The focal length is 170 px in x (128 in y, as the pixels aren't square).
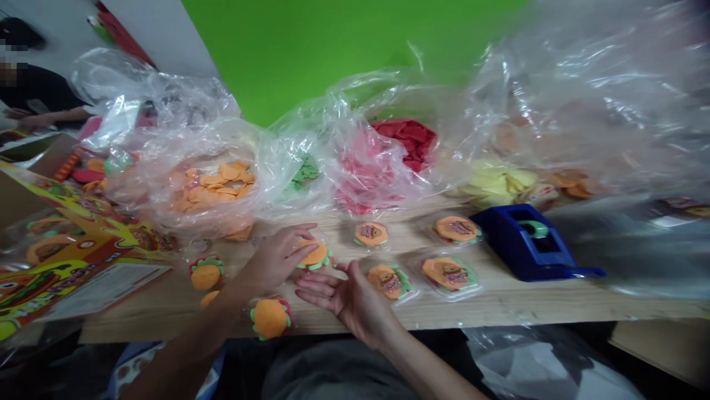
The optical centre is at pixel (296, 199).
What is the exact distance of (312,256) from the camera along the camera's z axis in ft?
0.89

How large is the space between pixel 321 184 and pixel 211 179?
37.7 cm

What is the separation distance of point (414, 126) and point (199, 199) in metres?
0.64

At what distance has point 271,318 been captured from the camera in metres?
0.28

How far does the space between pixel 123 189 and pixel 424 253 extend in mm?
725

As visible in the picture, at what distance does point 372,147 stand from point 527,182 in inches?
12.76

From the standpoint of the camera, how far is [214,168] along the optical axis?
0.60 m

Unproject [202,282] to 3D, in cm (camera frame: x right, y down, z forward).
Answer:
(-17.7, 20.8, 32.8)

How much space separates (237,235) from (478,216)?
0.51 meters

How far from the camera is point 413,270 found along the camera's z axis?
11.85 inches

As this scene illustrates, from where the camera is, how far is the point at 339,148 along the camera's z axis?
345mm

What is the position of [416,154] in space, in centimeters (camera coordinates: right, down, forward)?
(29.0, -14.2, 41.5)

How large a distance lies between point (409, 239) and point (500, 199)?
8.14 inches

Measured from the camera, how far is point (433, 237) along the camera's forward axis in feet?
1.13

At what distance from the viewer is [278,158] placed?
0.33 m

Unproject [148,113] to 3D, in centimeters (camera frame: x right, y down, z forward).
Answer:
(-57.1, -44.1, 66.9)

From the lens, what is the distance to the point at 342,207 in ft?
1.28

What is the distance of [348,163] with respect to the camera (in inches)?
14.12
